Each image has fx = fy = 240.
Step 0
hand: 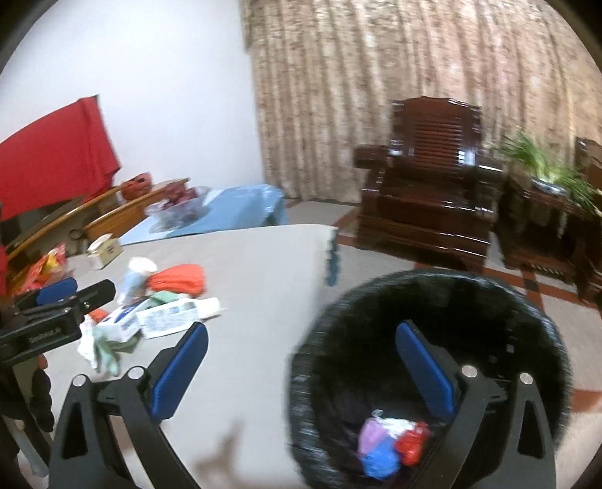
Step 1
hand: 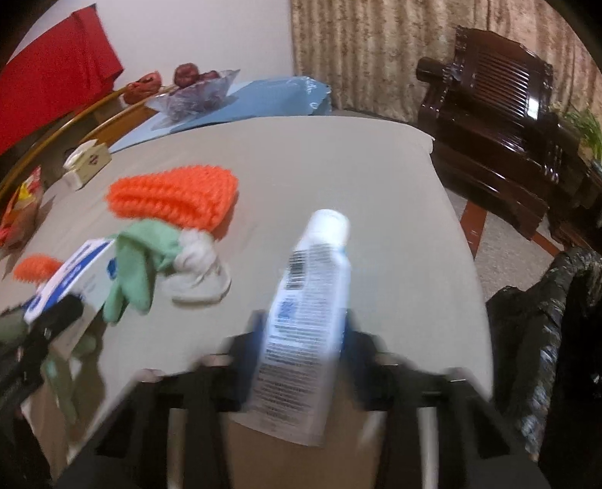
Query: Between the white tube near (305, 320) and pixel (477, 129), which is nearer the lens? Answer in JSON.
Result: {"result": "white tube near (305, 320)"}
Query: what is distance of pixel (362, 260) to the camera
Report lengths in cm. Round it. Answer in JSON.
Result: {"result_cm": 15}
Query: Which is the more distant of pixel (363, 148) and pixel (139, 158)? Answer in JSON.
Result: {"result": "pixel (139, 158)"}
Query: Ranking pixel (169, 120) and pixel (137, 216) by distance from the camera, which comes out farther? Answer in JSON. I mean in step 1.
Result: {"result": "pixel (169, 120)"}
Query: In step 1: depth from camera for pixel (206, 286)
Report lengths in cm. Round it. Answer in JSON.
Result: {"result_cm": 14}
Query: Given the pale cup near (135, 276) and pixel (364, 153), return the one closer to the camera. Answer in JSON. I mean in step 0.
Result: {"result": "pale cup near (135, 276)"}
